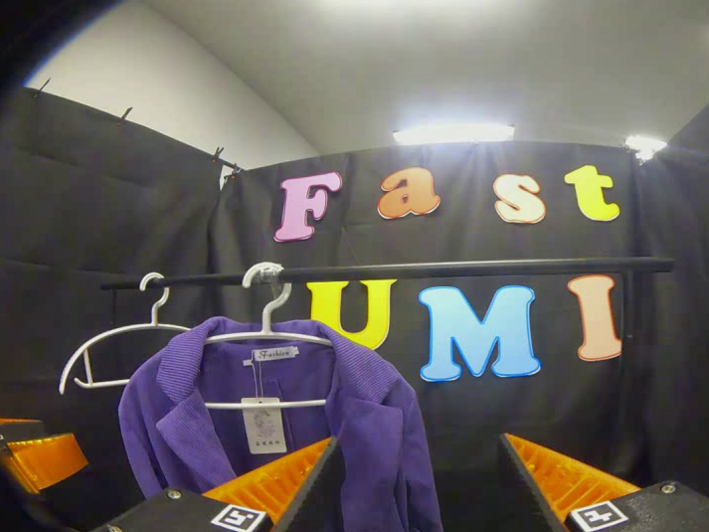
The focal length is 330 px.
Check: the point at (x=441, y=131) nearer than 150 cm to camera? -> nope
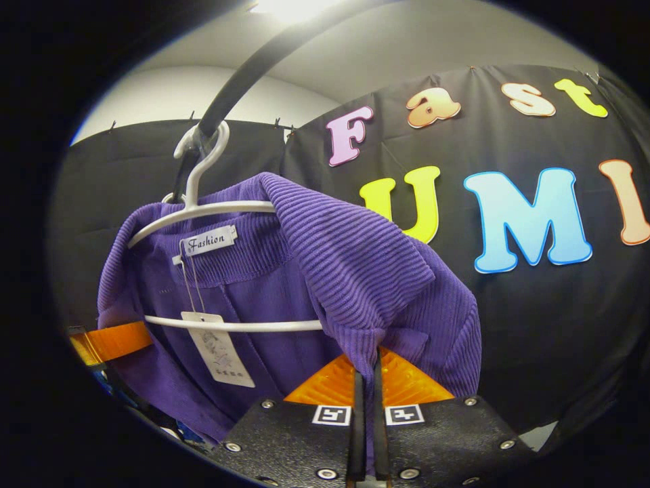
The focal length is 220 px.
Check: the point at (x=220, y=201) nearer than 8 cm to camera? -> nope
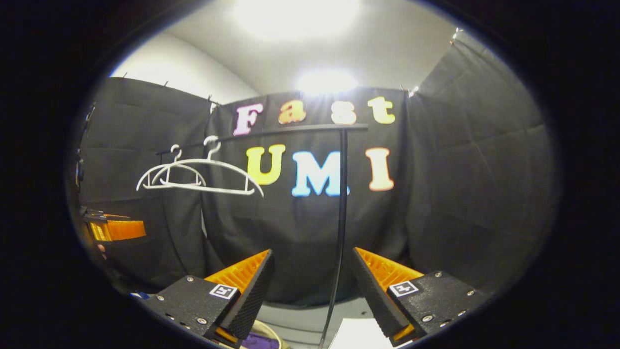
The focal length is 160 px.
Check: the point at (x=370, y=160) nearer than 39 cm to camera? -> nope
